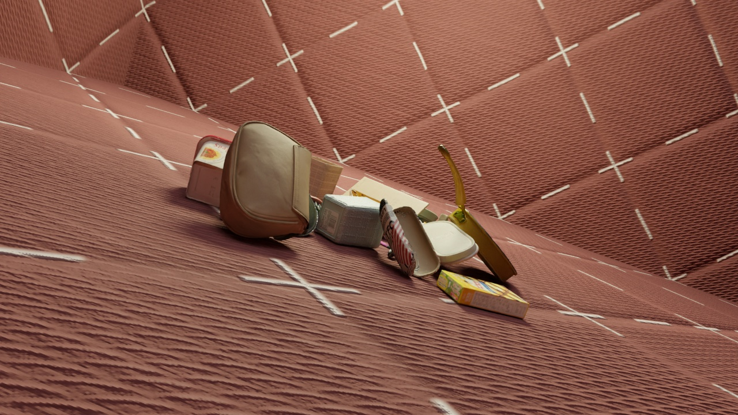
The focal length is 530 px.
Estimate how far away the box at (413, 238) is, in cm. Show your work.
Edge pixels: (384, 199), (422, 277)
True size ≈ 16.1 cm
Apparent size = √((422 − 384)² + (277 − 199)²) = 87 px
Distance from the camera = focal length × true size / apparent size = 530 × 16.1 / 87 = 98.1 cm
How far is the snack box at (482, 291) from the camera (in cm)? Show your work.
Edge pixels: (436, 282), (529, 306)
True size ≈ 16.8 cm
Apparent size = √((529 − 436)² + (306 − 282)²) = 96 px
Distance from the camera = focal length × true size / apparent size = 530 × 16.8 / 96 = 92.8 cm
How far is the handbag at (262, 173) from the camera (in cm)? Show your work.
Edge pixels: (264, 122), (264, 237)
True size ≈ 19.2 cm
Apparent size = 237 − 122 = 115 px
Distance from the camera = focal length × true size / apparent size = 530 × 19.2 / 115 = 88.5 cm
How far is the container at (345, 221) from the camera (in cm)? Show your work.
Edge pixels: (316, 229), (382, 230)
True size ≈ 13.2 cm
Apparent size = √((382 − 316)² + (230 − 229)²) = 66 px
Distance from the camera = focal length × true size / apparent size = 530 × 13.2 / 66 = 106.0 cm
